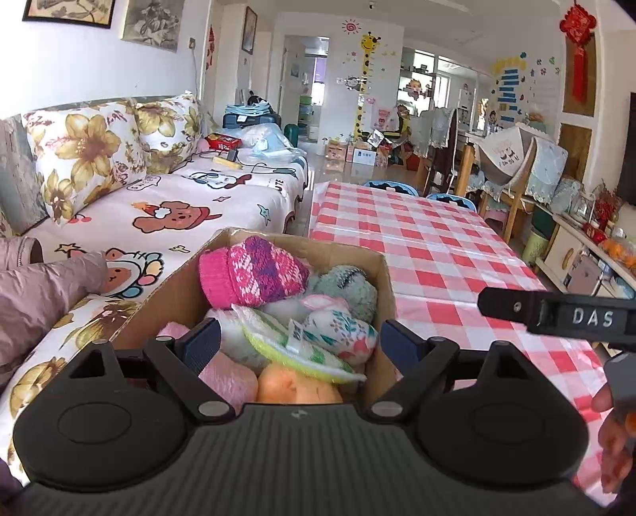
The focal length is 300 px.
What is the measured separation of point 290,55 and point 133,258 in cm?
426.2

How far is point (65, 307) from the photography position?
1.135 feet

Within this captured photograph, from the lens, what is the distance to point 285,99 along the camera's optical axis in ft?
13.22

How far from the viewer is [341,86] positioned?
11.845 ft

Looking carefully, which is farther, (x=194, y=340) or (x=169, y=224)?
(x=169, y=224)

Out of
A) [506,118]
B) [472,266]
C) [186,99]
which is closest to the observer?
[472,266]

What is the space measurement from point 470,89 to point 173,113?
17.409 ft

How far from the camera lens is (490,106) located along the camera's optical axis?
255.8 centimetres

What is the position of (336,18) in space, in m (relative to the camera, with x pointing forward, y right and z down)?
(3.114, 0.481, -3.244)

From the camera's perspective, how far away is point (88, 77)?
83.1cm

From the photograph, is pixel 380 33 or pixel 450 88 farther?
pixel 450 88

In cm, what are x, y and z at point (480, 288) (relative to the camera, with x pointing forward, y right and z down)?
(47.9, 33.5, 6.7)

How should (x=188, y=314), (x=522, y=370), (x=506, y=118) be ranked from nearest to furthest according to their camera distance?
1. (x=522, y=370)
2. (x=188, y=314)
3. (x=506, y=118)

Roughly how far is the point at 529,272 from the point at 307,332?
62.6 cm

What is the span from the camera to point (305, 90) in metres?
4.46

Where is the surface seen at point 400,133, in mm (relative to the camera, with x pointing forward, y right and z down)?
(3702, 1372, -1655)

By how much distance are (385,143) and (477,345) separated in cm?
392.2

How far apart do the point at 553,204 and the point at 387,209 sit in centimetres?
159.5

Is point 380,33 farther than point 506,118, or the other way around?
point 380,33

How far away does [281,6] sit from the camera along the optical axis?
2.92 meters

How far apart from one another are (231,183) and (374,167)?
308.7cm

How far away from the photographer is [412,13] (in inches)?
99.93

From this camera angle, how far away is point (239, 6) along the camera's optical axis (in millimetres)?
2108
